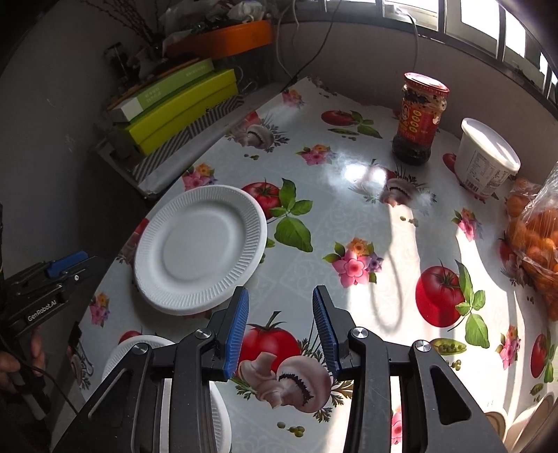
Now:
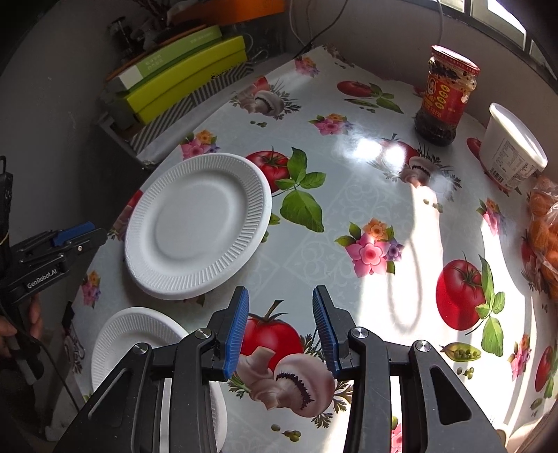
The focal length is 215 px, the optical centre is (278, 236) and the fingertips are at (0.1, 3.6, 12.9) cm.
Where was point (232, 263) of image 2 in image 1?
[235, 281]
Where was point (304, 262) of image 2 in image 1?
[297, 277]
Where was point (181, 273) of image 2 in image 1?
[188, 292]
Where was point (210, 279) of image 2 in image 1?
[215, 296]
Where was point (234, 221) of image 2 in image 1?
[234, 245]
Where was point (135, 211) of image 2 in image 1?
[142, 237]
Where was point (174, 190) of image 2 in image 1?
[178, 218]
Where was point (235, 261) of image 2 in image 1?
[238, 279]
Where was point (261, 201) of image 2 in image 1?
[258, 227]
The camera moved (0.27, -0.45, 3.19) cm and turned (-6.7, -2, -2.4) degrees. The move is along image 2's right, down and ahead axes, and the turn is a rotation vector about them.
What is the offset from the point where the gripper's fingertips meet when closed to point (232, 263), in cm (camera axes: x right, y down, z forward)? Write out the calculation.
In image 1: (235, 281)
Lens distortion: small
Without the rotation = (235, 281) rotated by (6.7, 2, 2.4) degrees = (242, 253)
Disparity in x = 242 - 232 = 10 px
Pixels from centre = 242 - 278 = -36 px
Depth = (focal length * move right - pixels from centre * move ahead) / disparity = (215 * 0.27 - (-36) * 3.19) / 10 = (58.05 - (-114.84)) / 10 = 172.89 / 10 = 17.3 cm
Right of the camera = (x - centre x) * depth / focal length = (232 - 278) * 17.3 / 215 = -3.7 cm
Down from the camera = (y - centre y) * depth / focal length = (263 - 236) * 17.3 / 215 = 2.2 cm
From the fingertips = (right, down, depth) - fingertips = (-3.7, 2.2, 17.3) - (0.1, 3.6, 12.9) = (-3.8, -1.4, 4.4) cm
Is that point where the fingertips would close? no
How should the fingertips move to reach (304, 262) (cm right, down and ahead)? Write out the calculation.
In image 1: (297, 277)
Lens distortion: too large to triangulate
Estimated depth ≈ 18.1 cm
Right of the camera = (x - centre x) * depth / focal length = (304 - 278) * 18.1 / 215 = 2.2 cm
Down from the camera = (y - centre y) * depth / focal length = (262 - 236) * 18.1 / 215 = 2.2 cm
From the fingertips = (right, down, depth) - fingertips = (2.2, 2.2, 18.1) - (0.1, 3.6, 12.9) = (2.1, -1.4, 5.2) cm
Is that point where the fingertips would close? no
